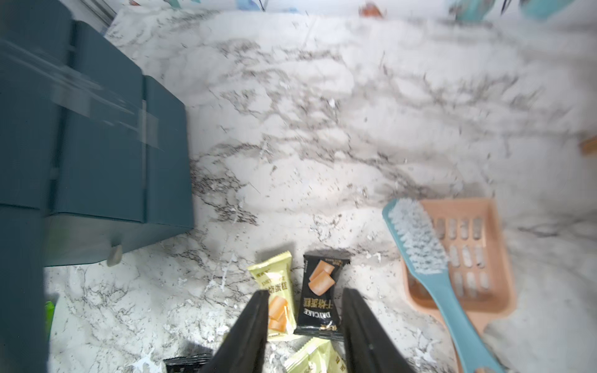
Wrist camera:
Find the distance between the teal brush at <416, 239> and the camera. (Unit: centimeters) About 19.1 centimeters
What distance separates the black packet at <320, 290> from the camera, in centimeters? About 21.4 centimeters
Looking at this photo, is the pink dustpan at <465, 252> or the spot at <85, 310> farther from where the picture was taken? The spot at <85, 310>
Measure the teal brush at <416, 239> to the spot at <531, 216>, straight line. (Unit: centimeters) About 12.3 centimeters
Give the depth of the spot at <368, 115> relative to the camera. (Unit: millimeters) About 274 millimeters
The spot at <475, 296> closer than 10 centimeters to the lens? No
